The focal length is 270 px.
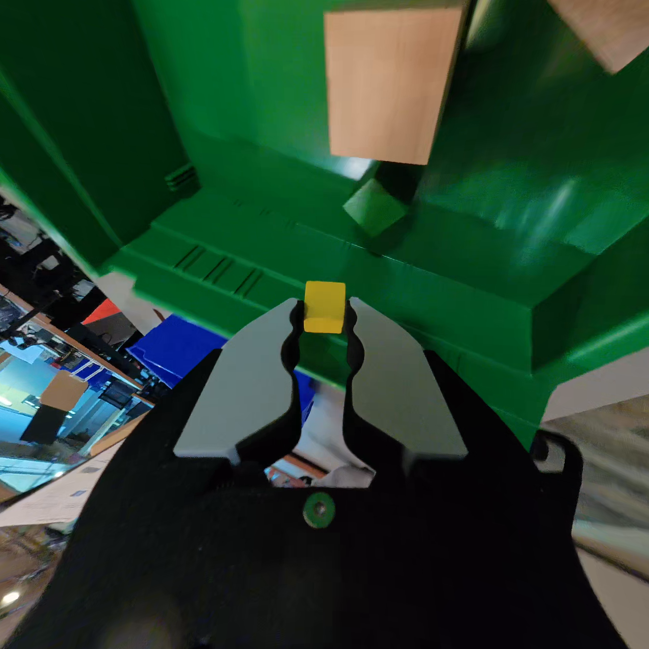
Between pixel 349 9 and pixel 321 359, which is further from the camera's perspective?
pixel 321 359

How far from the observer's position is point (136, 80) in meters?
0.151

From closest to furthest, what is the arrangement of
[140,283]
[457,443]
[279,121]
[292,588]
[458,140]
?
[292,588] → [457,443] → [458,140] → [279,121] → [140,283]

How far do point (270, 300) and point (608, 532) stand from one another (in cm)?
371.1

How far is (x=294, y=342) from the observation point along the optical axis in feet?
0.345

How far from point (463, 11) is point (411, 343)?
9.6 centimetres

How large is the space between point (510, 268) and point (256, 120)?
17.3cm

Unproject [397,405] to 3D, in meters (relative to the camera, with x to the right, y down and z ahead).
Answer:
(0.020, 0.022, 0.074)

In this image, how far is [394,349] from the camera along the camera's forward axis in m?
0.094

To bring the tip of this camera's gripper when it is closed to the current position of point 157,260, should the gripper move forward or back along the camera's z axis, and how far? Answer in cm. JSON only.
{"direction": "forward", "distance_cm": 3.9}

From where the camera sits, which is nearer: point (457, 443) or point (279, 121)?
point (457, 443)

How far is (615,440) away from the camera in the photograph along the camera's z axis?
136.2 cm

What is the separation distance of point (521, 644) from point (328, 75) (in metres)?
0.141

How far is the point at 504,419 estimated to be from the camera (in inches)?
5.80

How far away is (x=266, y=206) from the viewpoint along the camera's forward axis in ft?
0.674

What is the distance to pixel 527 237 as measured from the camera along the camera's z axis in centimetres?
14.7

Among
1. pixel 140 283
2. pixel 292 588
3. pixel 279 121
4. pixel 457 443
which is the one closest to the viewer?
pixel 292 588

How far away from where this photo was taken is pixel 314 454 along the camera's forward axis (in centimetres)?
112.5

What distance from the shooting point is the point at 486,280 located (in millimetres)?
178

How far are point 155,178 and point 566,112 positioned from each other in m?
0.224

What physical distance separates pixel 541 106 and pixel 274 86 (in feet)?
0.398

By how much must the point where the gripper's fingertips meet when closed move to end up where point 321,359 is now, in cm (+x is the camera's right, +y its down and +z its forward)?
(-0.1, 3.0, 1.5)

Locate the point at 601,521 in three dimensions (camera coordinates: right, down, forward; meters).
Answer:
(2.236, 1.589, 2.198)

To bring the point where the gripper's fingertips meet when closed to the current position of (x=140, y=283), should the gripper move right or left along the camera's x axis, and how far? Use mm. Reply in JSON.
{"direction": "left", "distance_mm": 117}

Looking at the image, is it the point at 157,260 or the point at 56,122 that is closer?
the point at 56,122

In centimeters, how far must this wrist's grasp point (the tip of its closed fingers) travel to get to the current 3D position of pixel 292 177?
9.4

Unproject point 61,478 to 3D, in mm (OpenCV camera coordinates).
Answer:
(-586, 342, 605)
